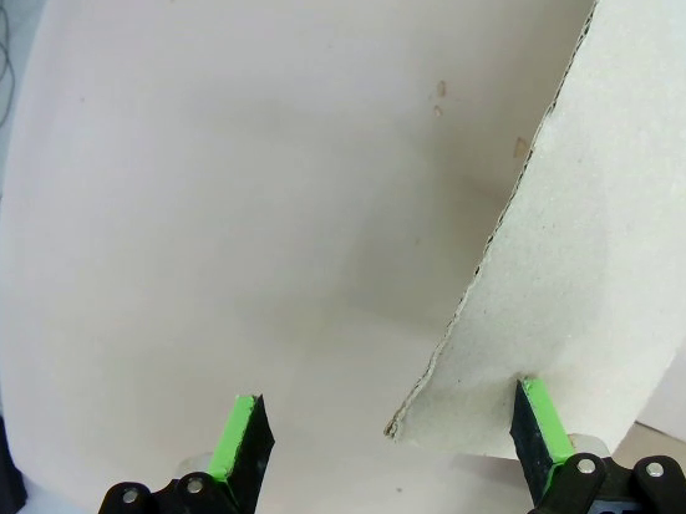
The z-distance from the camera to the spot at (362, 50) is 257 millimetres.
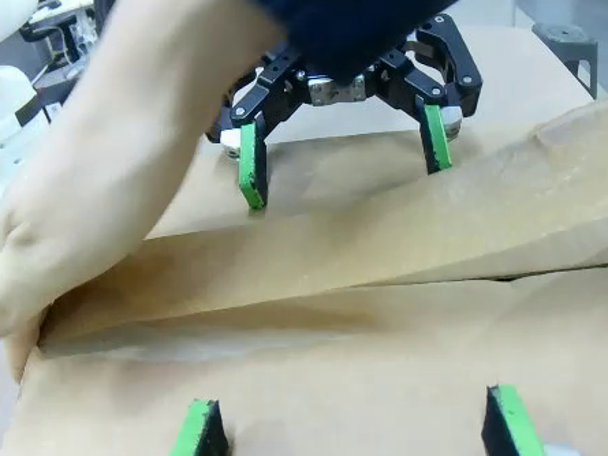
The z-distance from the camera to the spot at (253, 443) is 160 millimetres.
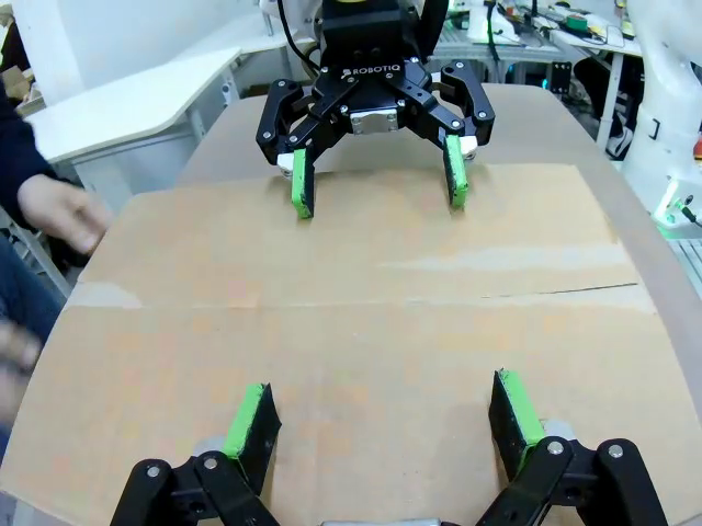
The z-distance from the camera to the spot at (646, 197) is 529 millimetres.
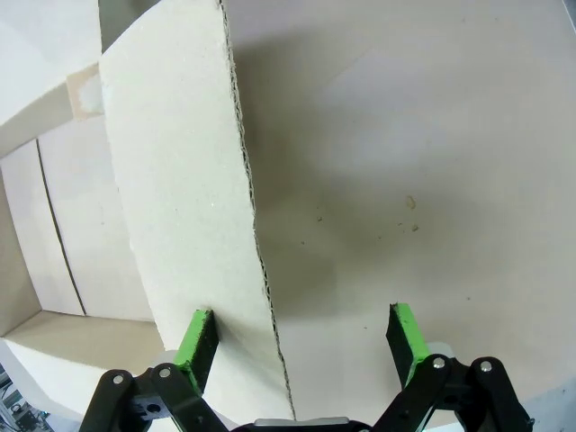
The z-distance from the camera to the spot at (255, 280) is 134 millimetres.
